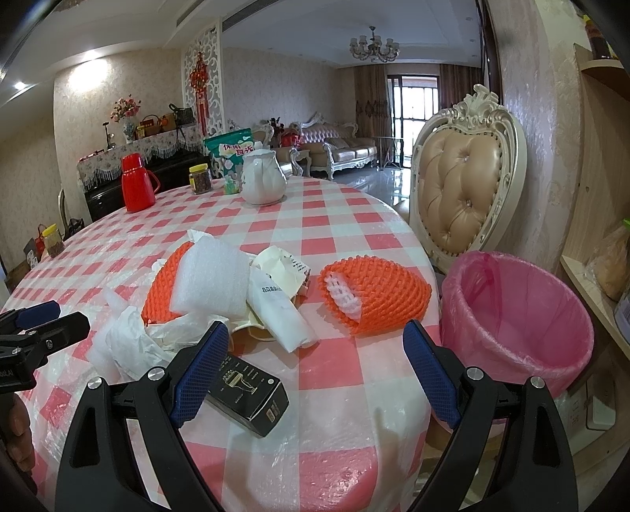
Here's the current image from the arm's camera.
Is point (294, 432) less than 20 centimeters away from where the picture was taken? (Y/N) Y.
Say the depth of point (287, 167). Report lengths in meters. The depth is 3.050 meters.
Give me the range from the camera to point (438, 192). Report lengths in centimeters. About 65.2 centimeters.
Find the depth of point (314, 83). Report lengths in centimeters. Around 409.3 centimeters.
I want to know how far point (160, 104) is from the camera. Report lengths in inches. It's 80.1 inches away.
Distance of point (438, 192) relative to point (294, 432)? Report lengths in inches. roughly 28.2 inches
